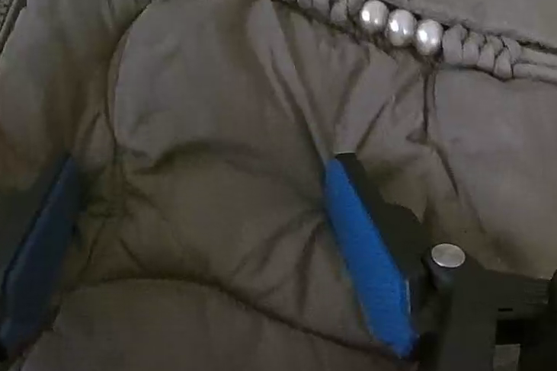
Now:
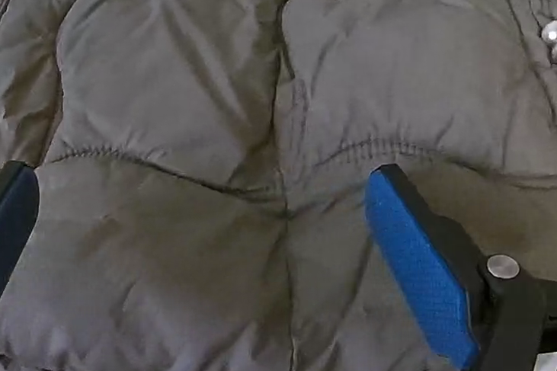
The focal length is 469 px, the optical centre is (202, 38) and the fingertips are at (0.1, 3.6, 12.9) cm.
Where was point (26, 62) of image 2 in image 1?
[59, 113]
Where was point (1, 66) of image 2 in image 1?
[19, 104]
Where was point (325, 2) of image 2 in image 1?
[493, 92]
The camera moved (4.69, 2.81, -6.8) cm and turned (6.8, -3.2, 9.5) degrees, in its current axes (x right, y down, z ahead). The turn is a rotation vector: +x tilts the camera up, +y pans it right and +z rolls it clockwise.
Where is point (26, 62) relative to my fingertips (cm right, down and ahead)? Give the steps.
Same point in image 1: (59, 113)
Lens distortion: small
Corrected for the turn = (59, 113) rotated by (-6.8, 3.2, -9.5) degrees = (102, 191)
Disparity in y = 191 − 62 = 129 px
Pixels from centre = 191 − 38 = 153 px
Depth = (focal length × move down − pixels from centre × move ahead) ÷ disparity = (469 × 2.81 − 153 × (-6.8)) ÷ 129 = (1317.89 − (-1040.4)) ÷ 129 = 2358.29 ÷ 129 = 18.3 cm
Right of the camera ≈ -7.2 cm
Down from the camera ≈ 1.0 cm
Offset = (right, down, depth) − fingertips = (-7.2, 1.0, 18.3) − (0.1, 3.6, 12.9) = (-7.3, -2.6, 5.4) cm
Would closing now pinch that exact spot? no
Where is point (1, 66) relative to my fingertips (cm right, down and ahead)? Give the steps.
Same point in image 1: (19, 104)
Lens distortion: large, but it mostly cancels out here
Corrected for the turn = (19, 104) rotated by (-6.8, 3.2, -9.5) degrees = (62, 188)
Disparity in y = 188 − 66 = 122 px
Pixels from centre = 188 − 38 = 150 px
Depth = (focal length × move down − pixels from centre × move ahead) ÷ disparity = (469 × 2.81 − 150 × (-6.8)) ÷ 122 = (1317.89 − (-1020)) ÷ 122 = 2337.89 ÷ 122 = 19.2 cm
Right of the camera ≈ -8.8 cm
Down from the camera ≈ 1.2 cm
Offset = (right, down, depth) − fingertips = (-8.8, 1.2, 19.2) − (0.1, 3.6, 12.9) = (-8.9, -2.4, 6.3) cm
Would closing now pinch that exact spot? no
